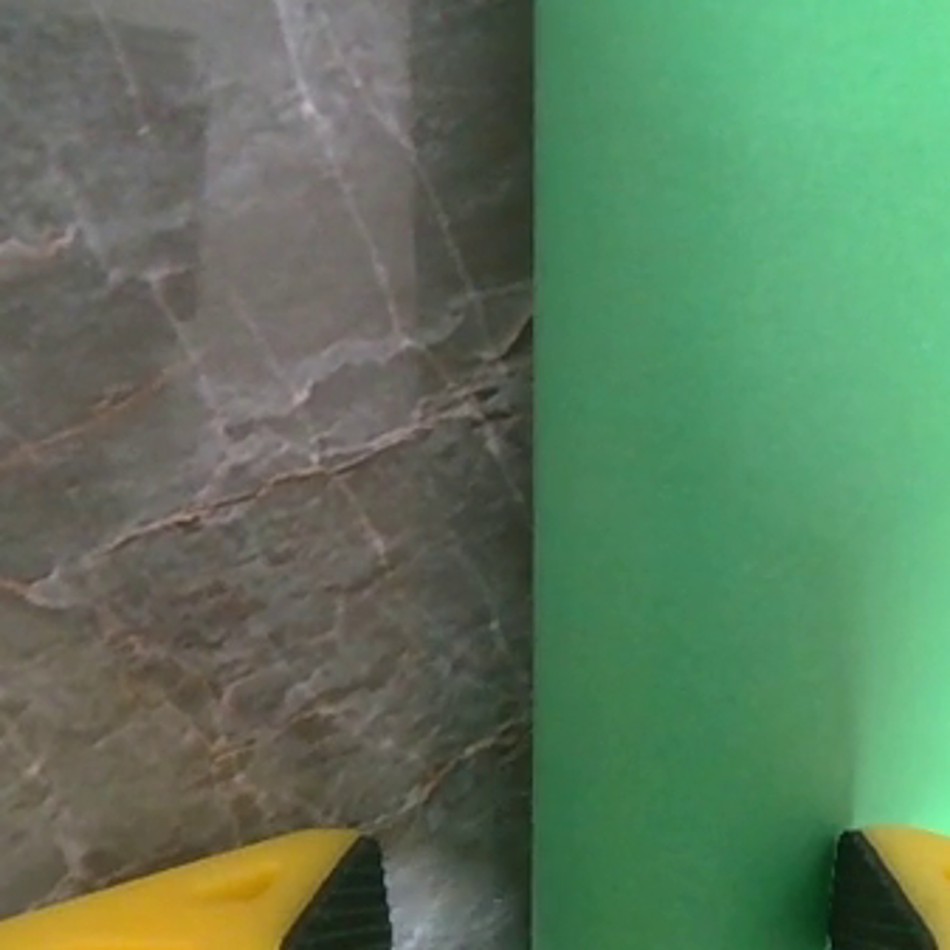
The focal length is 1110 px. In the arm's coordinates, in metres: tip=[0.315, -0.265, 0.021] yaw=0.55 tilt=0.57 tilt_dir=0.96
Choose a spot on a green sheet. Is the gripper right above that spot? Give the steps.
Green sheet: pixel (878, 38)
Going straight down, the gripper lands at: (604, 873)
Error right in the picture ≈ 0.021 m
Error up in the picture ≈ 0.067 m
Picture right, in the arm's axes = (cos(yaw), sin(yaw)) = (cos(0.55), sin(0.55)) = (0.853, 0.523)
Picture up, in the arm's axes = (-sin(yaw), cos(yaw)) = (-0.523, 0.853)
Move = error right × picture right + error up × picture up = 0.021 × (0.853, 0.523) + 0.067 × (-0.523, 0.853) = (-0.017, 0.068) m
Goal = tip + move = (0.315, -0.265) + (-0.017, 0.068) = (0.298, -0.197) m
Length of the move = √((-0.017)² + 0.068²) = 0.070 m
Lined up (within 0.02 m)? 0.070 ≥ 0.02, so no
